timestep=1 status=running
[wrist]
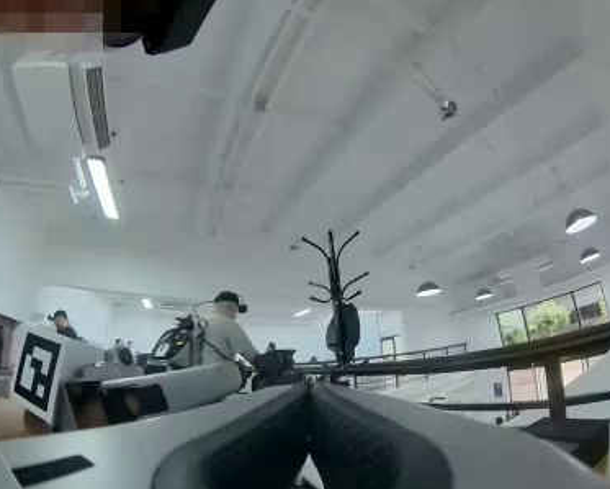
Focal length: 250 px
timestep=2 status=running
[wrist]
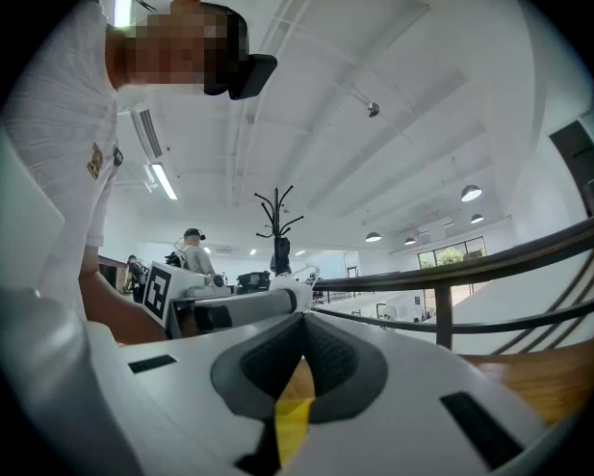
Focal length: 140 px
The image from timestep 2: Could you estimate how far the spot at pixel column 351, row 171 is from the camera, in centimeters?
roughly 428 centimeters

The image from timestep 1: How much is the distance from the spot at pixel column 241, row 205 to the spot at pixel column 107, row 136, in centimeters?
roughly 312 centimeters

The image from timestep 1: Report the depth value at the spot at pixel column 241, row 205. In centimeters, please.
roughly 528 centimeters

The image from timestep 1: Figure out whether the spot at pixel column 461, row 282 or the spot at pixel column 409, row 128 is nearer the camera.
the spot at pixel column 409, row 128

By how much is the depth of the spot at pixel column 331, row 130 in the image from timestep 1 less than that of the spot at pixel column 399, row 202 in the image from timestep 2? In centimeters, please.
203 centimeters

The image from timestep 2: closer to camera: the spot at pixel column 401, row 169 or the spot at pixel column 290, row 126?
the spot at pixel column 290, row 126

